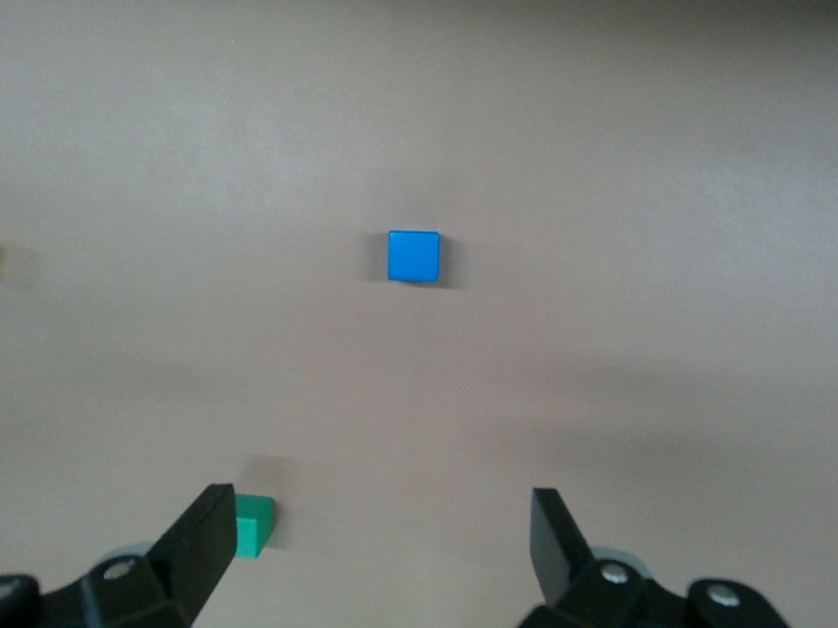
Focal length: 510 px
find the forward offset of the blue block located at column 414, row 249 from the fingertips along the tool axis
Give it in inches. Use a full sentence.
In the gripper's forward direction, the gap from the tips to the blue block located at column 414, row 249 measures 13.7 in.
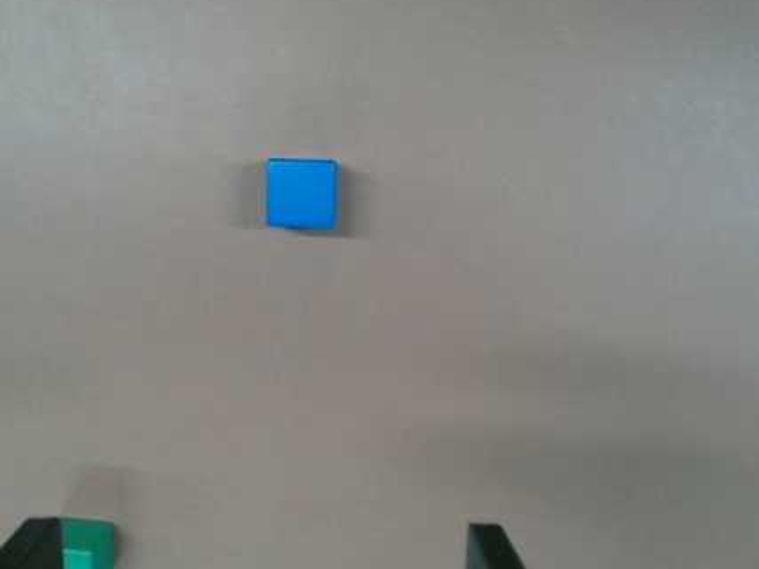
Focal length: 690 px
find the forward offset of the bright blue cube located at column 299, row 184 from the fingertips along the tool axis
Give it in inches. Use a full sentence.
In the gripper's forward direction, the gap from the tips to the bright blue cube located at column 299, row 184 measures 13.8 in.
